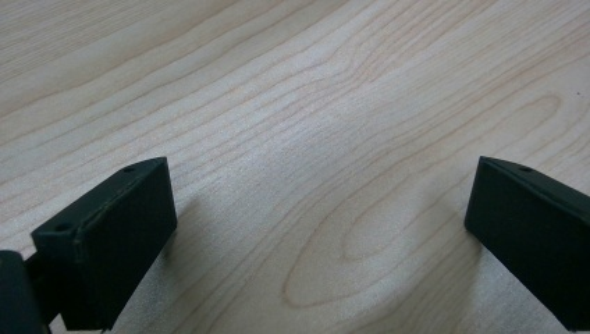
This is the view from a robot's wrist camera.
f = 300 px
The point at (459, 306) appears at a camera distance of 67 millimeters.
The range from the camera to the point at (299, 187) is 78 millimeters.
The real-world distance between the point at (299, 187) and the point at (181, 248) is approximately 32 millimeters.
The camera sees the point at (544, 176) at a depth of 60 millimeters.
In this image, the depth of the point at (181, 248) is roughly 72 millimeters.
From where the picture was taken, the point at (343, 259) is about 71 millimeters away.
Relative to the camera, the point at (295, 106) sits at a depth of 89 millimeters.
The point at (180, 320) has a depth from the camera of 66 millimeters.
